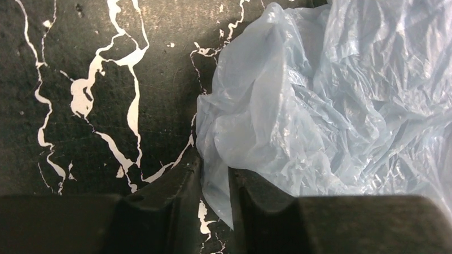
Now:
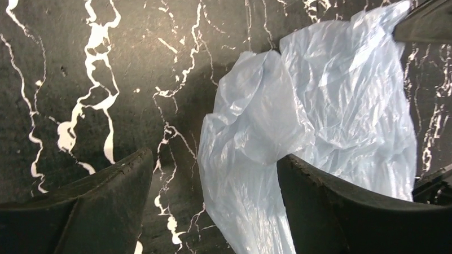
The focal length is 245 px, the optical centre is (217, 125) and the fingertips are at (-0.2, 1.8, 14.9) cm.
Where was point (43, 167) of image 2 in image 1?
[52, 135]
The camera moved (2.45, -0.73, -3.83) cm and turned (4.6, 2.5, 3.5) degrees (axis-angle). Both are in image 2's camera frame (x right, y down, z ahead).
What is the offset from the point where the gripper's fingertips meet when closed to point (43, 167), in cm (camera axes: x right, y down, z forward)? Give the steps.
In image 1: (52, 135)
Lens distortion: small
Corrected for the turn = (52, 135) rotated by (-4.6, -2.5, -3.5) degrees = (36, 166)
Disparity in x = 36 - 43 = -7 px, too small to triangulate
Depth ≈ 16.3 cm
Right of the camera ≈ -11.8 cm
Down from the camera ≈ 2.8 cm
Offset = (right, down, depth) - fingertips = (-11.8, 2.8, 16.3) - (-0.2, 1.8, 14.9) = (-11.6, 1.0, 1.4) cm
Between the fingers? no
